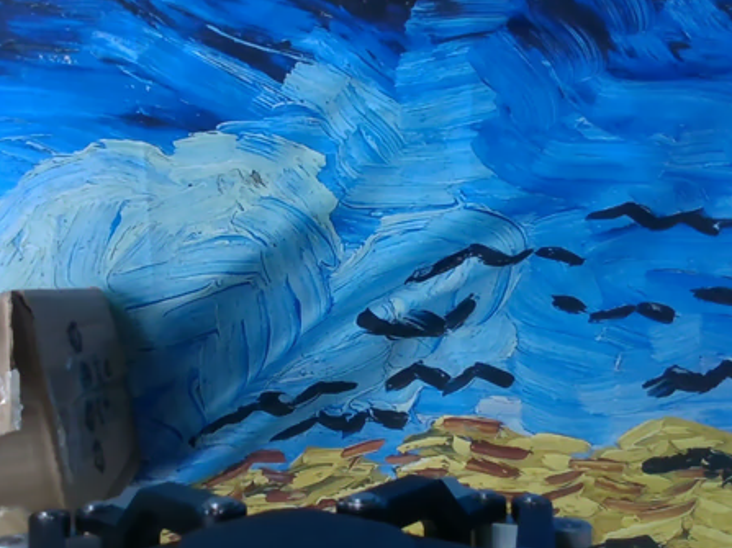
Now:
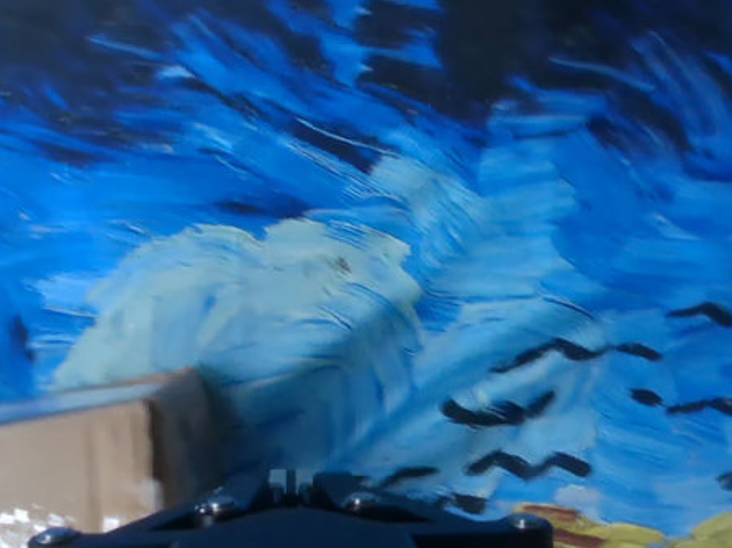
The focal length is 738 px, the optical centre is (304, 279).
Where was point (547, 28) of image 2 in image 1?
out of view
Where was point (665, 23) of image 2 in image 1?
out of view
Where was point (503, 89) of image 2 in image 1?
out of view
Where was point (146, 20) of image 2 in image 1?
out of view
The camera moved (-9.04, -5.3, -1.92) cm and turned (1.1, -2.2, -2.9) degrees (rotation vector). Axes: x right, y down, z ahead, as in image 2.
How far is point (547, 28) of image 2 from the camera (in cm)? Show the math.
Same point in image 1: out of view, so can't triangulate
Depth ≈ 44.8 cm
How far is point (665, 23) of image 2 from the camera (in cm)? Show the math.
Same point in image 1: out of view, so can't triangulate
Depth ≈ 44.7 cm
